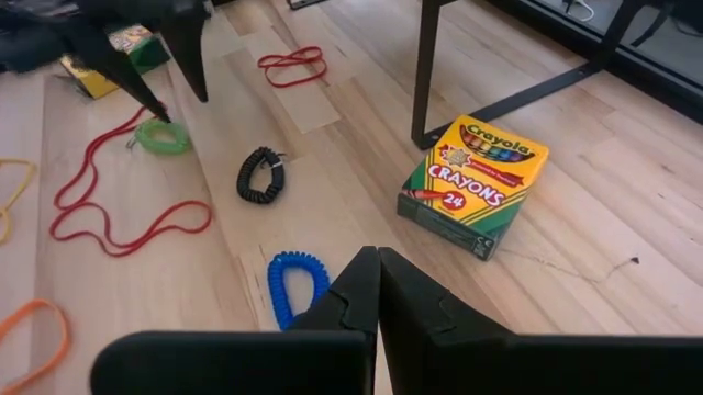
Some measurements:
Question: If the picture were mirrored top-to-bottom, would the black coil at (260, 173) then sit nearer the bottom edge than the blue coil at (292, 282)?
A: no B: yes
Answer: B

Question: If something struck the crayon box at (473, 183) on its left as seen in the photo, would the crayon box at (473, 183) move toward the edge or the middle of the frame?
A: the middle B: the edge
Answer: B

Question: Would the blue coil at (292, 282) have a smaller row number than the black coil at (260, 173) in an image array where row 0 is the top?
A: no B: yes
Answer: A

